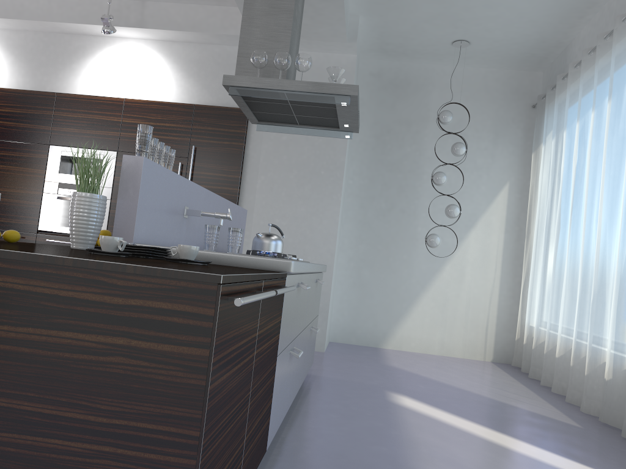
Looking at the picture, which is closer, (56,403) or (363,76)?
(56,403)

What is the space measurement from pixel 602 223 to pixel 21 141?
5.90m

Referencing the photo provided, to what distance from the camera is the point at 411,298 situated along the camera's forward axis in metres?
6.48

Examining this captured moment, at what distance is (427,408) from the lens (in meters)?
3.74

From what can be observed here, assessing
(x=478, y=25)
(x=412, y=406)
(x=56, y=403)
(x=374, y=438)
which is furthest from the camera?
(x=478, y=25)

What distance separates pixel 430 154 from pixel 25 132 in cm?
467

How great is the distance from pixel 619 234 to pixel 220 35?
13.9ft

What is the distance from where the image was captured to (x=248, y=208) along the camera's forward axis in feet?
19.2

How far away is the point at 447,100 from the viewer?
6.59 metres

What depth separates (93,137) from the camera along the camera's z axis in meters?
6.00

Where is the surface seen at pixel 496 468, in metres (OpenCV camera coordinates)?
(0.91, 1.16, 2.69)

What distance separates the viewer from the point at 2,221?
6034 mm

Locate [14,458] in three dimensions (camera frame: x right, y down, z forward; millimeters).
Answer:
(-706, 532, 1285)

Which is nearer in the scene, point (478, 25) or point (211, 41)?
point (478, 25)

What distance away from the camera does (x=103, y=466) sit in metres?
1.26

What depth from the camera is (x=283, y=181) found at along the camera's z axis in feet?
19.1

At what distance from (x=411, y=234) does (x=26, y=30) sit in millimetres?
5058

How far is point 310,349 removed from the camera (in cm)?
402

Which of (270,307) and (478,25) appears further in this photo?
(478,25)

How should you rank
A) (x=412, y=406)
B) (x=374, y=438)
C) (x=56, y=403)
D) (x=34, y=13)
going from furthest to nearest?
(x=34, y=13) → (x=412, y=406) → (x=374, y=438) → (x=56, y=403)

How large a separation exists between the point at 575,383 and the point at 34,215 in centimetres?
564

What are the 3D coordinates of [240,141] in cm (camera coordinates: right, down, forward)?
(-78, -100, 584)

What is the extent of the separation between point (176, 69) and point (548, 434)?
504 centimetres
